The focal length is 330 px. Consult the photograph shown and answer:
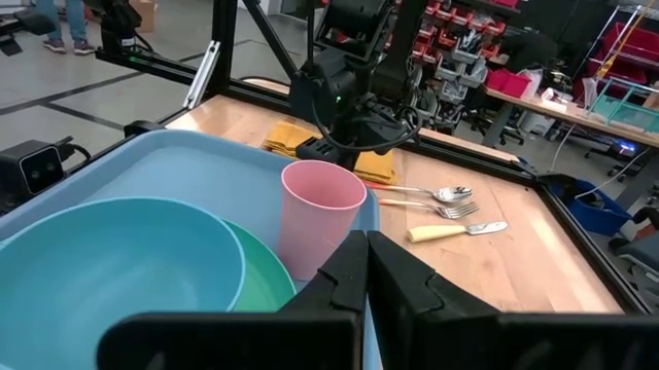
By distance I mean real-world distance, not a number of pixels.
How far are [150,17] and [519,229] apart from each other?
4006 mm

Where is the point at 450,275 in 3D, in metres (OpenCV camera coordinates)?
(0.147, 0.110, 0.409)

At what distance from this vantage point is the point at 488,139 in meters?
2.486

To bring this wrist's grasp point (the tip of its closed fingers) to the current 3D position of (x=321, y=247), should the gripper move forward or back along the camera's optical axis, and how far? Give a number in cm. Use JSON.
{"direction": "forward", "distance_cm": 20.3}

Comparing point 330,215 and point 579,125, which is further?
point 579,125

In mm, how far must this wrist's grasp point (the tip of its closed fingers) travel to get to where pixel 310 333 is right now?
76

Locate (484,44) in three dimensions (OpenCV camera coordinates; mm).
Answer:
(892, -826, 1920)

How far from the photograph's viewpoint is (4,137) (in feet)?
5.281

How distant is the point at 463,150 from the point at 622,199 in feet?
8.864

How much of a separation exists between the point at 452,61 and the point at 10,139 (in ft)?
7.769

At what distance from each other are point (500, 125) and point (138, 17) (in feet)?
7.672

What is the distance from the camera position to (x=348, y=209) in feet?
0.942

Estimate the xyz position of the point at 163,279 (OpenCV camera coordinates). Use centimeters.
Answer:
(-13.9, 7.6, 27.4)

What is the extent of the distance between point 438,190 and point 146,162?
0.447m

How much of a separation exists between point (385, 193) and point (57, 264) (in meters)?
0.416

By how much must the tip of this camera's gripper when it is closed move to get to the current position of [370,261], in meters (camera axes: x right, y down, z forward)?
(0.000, 0.001, -0.024)

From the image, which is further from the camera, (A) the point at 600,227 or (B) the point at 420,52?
(A) the point at 600,227

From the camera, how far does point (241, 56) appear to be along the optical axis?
3.361 metres

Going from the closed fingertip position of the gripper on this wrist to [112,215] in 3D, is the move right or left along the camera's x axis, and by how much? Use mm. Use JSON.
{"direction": "left", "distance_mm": 178}

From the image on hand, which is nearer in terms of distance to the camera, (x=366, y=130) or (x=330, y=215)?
(x=330, y=215)

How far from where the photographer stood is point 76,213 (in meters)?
0.238

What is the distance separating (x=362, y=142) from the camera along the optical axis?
0.457 m

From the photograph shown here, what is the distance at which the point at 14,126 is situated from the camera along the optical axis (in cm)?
169.9

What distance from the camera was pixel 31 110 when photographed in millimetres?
1859

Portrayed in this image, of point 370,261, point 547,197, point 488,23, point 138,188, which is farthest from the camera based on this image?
point 488,23

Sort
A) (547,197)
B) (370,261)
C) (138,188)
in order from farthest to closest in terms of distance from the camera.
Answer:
(547,197), (138,188), (370,261)

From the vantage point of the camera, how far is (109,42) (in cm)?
68.1
